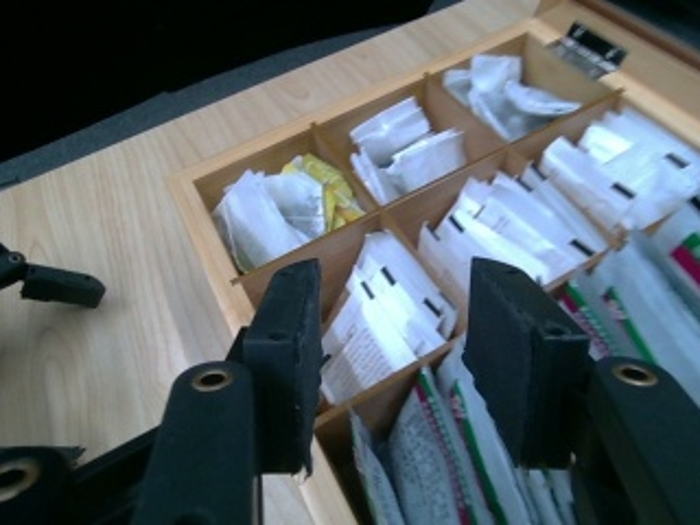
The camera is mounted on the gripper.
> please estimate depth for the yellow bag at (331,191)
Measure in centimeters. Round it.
23 centimeters
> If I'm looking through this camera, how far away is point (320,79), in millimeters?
388 millimeters
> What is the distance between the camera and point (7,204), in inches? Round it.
14 inches
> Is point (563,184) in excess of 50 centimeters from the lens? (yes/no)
no
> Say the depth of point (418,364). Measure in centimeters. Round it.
17 centimeters
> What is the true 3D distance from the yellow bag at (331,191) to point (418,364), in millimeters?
98 millimeters
